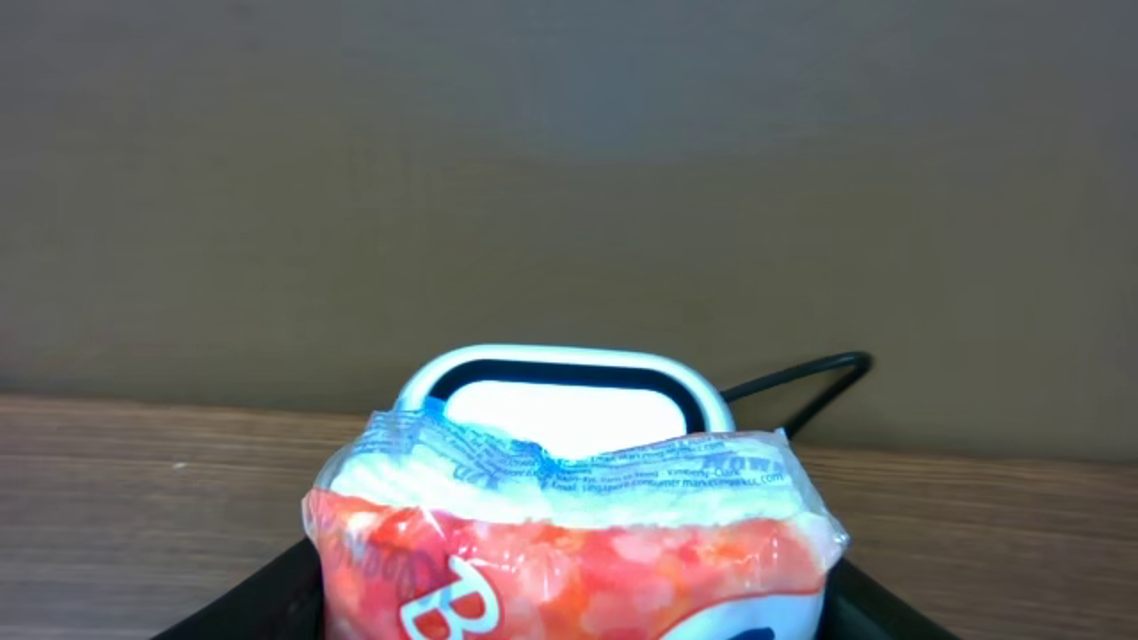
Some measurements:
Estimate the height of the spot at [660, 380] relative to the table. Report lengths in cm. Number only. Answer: 9.4
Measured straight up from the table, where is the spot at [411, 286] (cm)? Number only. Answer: 7.0
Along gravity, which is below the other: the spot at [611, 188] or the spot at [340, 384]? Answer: spot at [340, 384]
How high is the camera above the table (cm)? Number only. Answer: 19.7
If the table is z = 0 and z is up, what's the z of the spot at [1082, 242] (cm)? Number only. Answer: 11.1
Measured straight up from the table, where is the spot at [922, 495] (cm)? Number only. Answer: 0.0
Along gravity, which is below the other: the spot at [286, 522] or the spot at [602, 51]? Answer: spot at [286, 522]
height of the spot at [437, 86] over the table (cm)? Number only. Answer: 14.8
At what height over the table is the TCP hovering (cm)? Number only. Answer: 11.4
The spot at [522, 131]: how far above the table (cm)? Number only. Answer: 13.6
